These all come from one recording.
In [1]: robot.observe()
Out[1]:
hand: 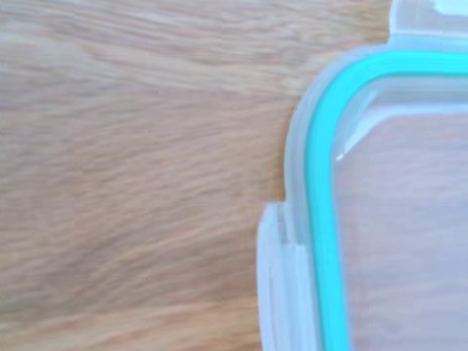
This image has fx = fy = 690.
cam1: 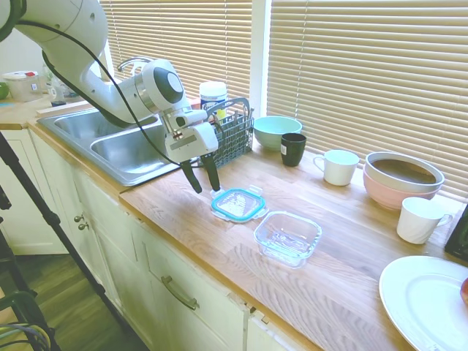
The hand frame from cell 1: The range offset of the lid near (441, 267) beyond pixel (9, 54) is 0.060 m.
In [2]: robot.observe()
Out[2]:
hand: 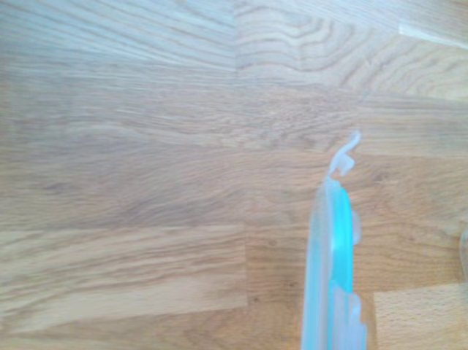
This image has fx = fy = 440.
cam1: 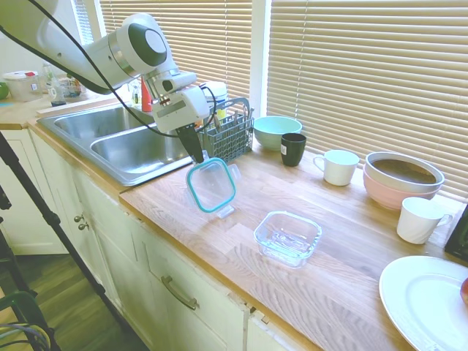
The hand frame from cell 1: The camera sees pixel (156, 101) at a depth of 0.160 m.
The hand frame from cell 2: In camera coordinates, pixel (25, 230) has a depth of 0.225 m.
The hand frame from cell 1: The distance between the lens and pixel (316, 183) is 0.172 m.
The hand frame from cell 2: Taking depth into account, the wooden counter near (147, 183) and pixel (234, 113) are 0.074 m apart.
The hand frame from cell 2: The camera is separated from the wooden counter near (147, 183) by 0.254 m.
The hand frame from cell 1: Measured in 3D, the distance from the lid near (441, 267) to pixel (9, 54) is 0.133 m.
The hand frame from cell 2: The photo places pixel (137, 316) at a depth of 0.243 m.
